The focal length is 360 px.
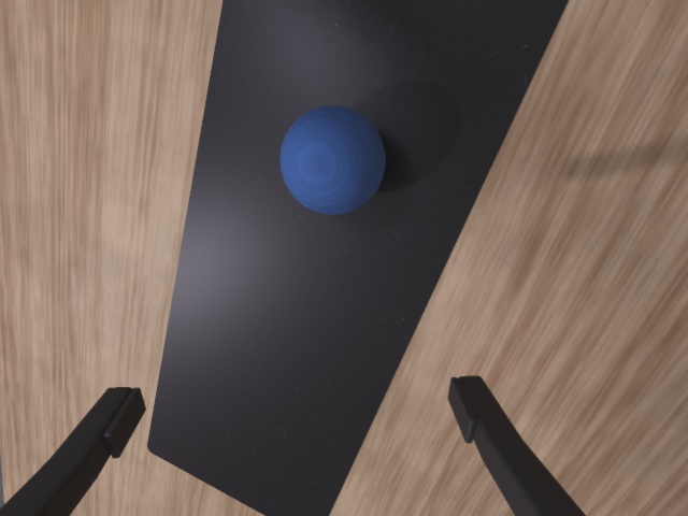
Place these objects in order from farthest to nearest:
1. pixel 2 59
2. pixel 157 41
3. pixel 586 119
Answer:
pixel 2 59 → pixel 157 41 → pixel 586 119

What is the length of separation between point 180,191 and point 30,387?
350 millimetres

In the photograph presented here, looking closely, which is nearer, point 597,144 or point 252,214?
point 597,144

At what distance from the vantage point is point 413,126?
0.808ft

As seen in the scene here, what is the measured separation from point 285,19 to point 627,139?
23.0 cm

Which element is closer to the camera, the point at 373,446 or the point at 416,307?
the point at 416,307

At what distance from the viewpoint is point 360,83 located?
248 mm

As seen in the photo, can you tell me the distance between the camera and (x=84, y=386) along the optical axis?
41.6 cm

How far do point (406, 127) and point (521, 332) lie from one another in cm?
16.9

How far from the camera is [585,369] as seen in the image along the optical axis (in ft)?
0.857

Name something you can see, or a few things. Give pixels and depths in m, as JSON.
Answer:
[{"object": "ball", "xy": [332, 160], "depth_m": 0.201}]

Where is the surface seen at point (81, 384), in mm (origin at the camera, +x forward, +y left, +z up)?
(417, 300, -144)

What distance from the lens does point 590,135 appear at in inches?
8.74

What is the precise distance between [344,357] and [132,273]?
21.8 cm

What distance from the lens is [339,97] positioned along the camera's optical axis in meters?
0.254

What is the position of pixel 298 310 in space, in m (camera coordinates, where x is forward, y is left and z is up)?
(0.311, 0.039, -0.044)

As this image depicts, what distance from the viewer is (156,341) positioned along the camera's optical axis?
0.367 metres

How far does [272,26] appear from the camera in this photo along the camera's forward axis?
25.3 centimetres
